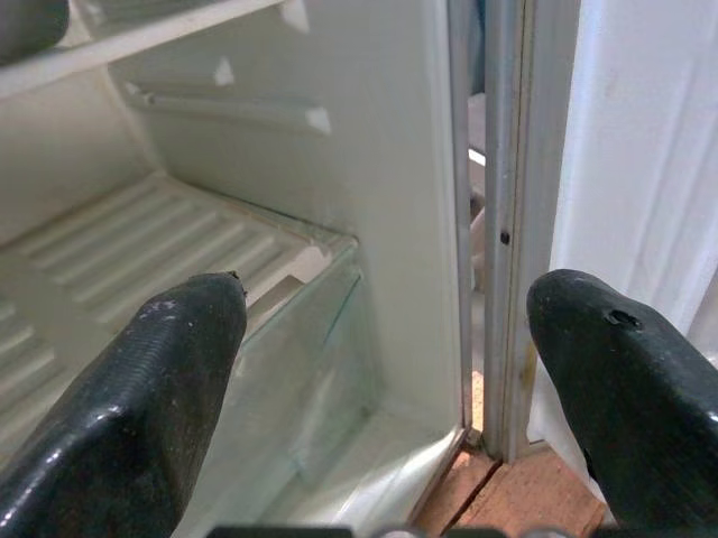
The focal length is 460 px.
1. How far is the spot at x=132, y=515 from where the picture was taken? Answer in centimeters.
approximately 6.1 cm
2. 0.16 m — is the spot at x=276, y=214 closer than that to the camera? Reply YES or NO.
NO
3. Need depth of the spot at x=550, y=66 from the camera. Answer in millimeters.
approximately 217 mm
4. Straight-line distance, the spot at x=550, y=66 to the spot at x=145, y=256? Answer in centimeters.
approximately 32.9 cm
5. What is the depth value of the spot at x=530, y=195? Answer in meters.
approximately 0.262 m
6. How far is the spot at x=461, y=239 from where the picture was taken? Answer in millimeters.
approximately 310 mm
